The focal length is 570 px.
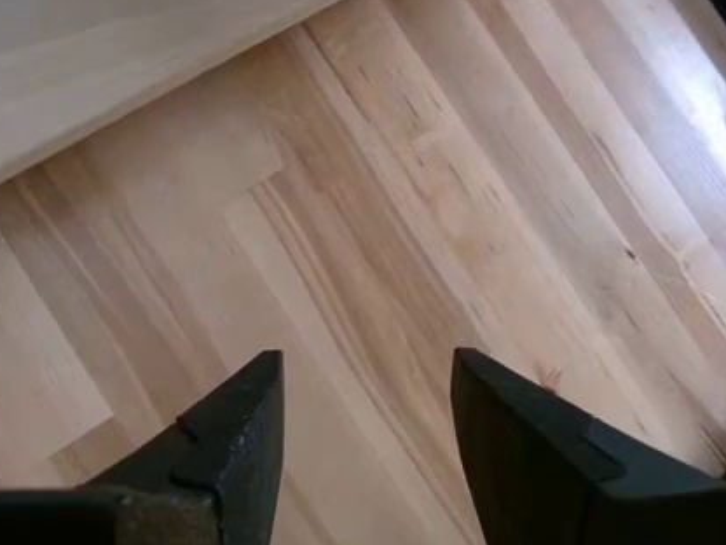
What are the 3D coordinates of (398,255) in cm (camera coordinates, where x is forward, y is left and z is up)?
(28.7, -1.7, 0.8)

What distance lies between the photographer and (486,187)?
0.999 ft

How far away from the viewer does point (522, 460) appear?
7.9 centimetres

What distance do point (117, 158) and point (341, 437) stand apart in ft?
0.553

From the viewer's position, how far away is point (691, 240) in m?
0.331

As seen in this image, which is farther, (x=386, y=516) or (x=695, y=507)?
(x=386, y=516)

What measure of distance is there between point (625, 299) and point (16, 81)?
307mm

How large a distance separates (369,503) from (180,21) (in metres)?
0.228

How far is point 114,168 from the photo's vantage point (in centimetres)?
25.8

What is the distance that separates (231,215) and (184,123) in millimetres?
51

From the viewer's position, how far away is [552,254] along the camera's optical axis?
30.8 cm

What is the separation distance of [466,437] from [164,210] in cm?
20.5

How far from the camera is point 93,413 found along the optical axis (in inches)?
9.45

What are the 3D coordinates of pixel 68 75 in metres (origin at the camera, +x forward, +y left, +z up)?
(0.215, 0.116, 0.077)

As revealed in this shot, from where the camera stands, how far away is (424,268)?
0.949 feet

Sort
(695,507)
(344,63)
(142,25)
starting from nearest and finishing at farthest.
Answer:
(695,507)
(142,25)
(344,63)

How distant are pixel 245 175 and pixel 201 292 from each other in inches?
2.39

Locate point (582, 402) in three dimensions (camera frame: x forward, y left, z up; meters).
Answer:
(0.299, -0.111, -0.067)

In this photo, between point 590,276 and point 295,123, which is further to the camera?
point 590,276

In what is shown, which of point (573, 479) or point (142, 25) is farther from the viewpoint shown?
point (142, 25)

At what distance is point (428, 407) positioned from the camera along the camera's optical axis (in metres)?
0.279

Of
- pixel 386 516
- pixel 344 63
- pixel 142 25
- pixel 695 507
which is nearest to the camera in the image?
pixel 695 507

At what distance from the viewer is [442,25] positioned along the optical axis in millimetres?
312
